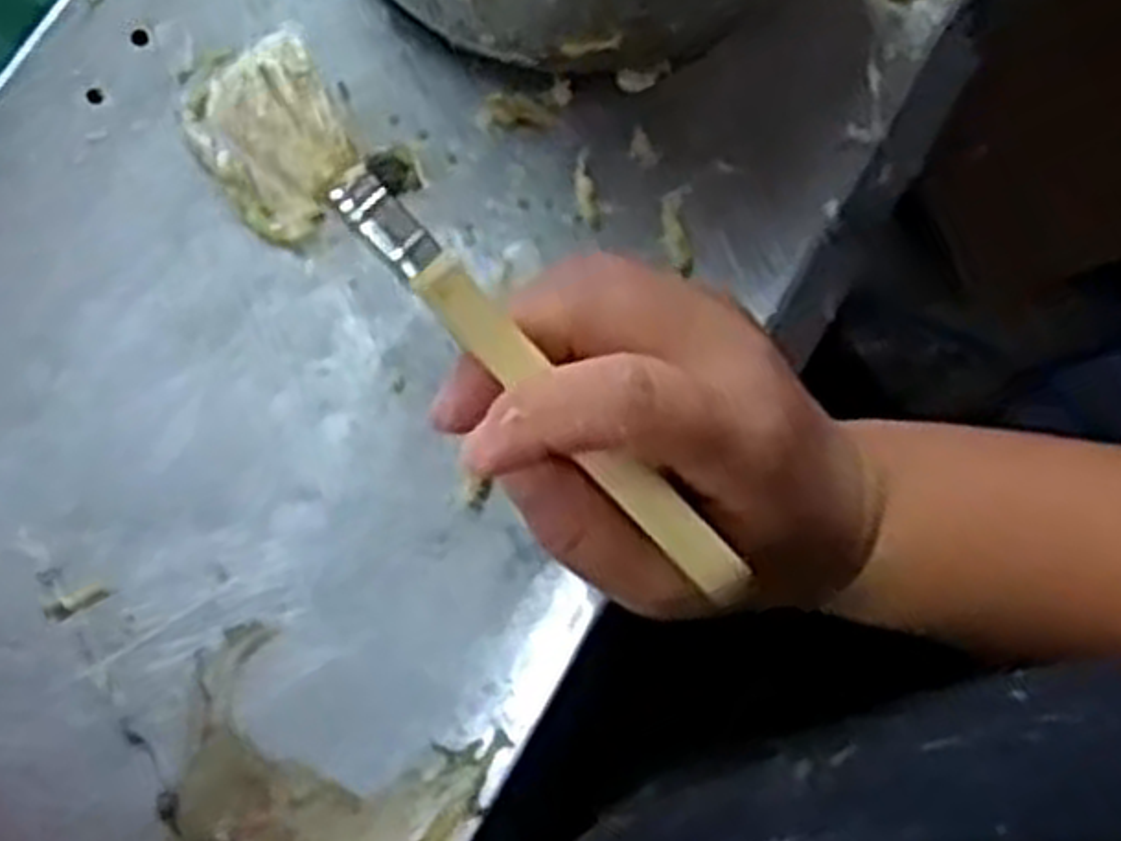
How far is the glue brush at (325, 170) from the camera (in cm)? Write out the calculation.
Edges: (226, 60), (720, 607)
Actual size parallel to the image plane ≈ 16.2 cm
Apparent size = √((720 - 226)² + (607 - 60)²) = 737 px
Focal length ≈ 1440 px
Depth = focal length · actual size / apparent size = 1440 · 16.2 / 737 = 31.7 cm
